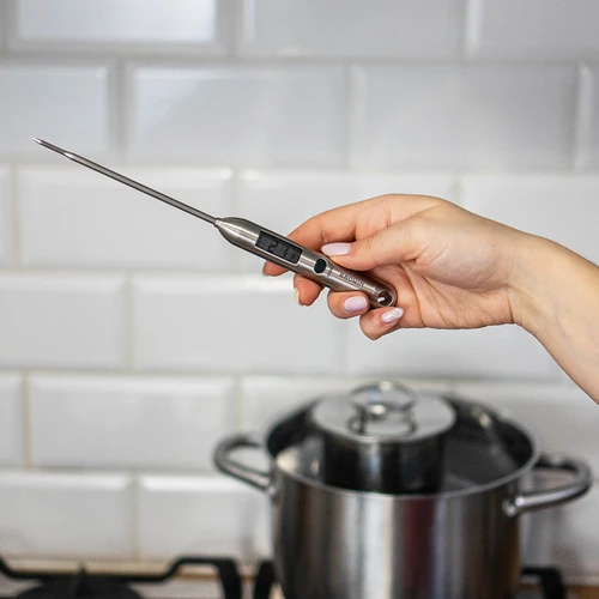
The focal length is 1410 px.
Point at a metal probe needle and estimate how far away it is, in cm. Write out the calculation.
Pixel: (128, 181)
Edges: (32, 138), (215, 222)
Size in the image = sqrt((215 - 32)^2 + (222 - 138)^2) = 201 px
Physical size ≈ 12.1 cm
Depth = focal length * physical size / size in the image = 1410 * 12.1 / 201 = 84.9 cm
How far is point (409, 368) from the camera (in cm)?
117.7
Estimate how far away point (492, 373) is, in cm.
117.2
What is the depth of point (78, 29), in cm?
112.7
